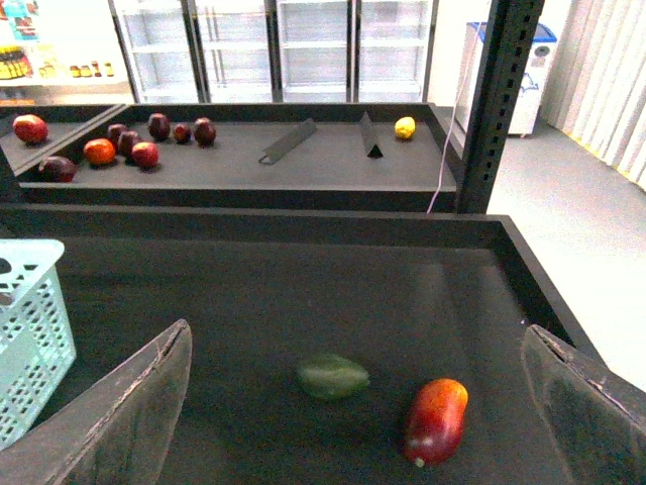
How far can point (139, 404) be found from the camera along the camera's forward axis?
2.95 inches

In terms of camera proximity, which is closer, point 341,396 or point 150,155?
point 341,396

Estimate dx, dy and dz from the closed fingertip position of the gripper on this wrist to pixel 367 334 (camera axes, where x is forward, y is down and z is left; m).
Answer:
(0.540, 0.117, -0.063)

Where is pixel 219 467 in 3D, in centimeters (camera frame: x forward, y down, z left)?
(46.6, 25.7, 12.1)

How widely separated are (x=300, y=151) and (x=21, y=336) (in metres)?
0.964

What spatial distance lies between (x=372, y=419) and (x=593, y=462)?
46.9 centimetres

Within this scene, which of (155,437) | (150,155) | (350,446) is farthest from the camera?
(150,155)

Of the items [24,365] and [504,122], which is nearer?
[24,365]

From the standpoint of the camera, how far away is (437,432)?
17.92 inches

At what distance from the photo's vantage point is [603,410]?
7.4 centimetres

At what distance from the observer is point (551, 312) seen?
0.613m

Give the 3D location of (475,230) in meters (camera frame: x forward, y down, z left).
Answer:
(0.832, -0.034, -0.316)

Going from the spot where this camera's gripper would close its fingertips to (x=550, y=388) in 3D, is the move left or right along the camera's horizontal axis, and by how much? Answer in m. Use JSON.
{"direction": "right", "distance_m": 0.043}

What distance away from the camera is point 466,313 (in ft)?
2.253

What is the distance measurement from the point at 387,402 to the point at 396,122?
122.1 cm

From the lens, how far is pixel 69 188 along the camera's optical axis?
3.151 ft

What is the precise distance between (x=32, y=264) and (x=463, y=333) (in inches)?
24.12

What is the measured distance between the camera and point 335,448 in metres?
0.480

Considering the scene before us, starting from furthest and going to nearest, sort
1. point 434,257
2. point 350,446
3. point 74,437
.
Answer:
point 434,257 > point 350,446 > point 74,437

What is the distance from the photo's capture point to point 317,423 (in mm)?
507

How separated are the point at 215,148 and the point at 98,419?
1.353m

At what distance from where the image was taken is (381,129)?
147.2 centimetres

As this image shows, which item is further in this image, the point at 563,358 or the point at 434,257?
the point at 434,257

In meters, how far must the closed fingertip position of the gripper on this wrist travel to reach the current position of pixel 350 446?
0.440

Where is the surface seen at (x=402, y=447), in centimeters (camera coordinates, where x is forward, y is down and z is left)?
(47.3, 23.7, -9.3)

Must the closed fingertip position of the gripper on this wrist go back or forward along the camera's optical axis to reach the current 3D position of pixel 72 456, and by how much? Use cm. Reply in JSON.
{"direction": "back", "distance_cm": 4.1}

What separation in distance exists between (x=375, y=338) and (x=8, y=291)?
1.603 ft
